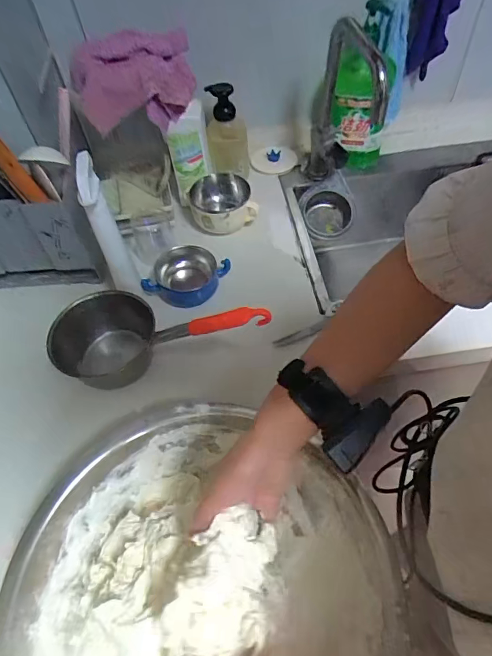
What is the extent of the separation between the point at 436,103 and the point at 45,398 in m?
1.07

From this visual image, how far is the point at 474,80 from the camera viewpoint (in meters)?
0.99

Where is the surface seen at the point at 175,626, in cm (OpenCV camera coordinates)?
(-5.7, 23.8, 33.8)

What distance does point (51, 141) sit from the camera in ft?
2.30

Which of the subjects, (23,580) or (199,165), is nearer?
(23,580)

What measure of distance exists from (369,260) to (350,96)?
426 millimetres

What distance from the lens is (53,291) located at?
31.39 inches

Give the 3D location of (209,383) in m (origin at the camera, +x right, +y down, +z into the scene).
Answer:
(-0.059, 0.091, 0.696)

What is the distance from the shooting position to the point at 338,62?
0.79m

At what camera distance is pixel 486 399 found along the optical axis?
1.006 feet

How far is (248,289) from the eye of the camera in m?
0.80

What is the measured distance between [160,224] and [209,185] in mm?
134

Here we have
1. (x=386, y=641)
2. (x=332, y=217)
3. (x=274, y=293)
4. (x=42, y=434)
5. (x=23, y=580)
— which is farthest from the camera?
(x=332, y=217)

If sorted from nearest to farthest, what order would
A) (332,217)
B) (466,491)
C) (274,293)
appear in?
(466,491), (274,293), (332,217)

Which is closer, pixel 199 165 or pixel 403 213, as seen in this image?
pixel 199 165

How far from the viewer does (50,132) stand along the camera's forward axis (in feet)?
2.26

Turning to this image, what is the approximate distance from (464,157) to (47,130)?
90.7 centimetres

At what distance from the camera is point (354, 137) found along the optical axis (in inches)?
36.05

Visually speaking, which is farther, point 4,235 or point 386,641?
point 4,235

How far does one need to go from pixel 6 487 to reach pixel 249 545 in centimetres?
45.1

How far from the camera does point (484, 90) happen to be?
1.01m

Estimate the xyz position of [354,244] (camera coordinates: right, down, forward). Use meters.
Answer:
(0.288, -0.221, 1.119)

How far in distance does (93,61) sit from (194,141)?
21.8 centimetres
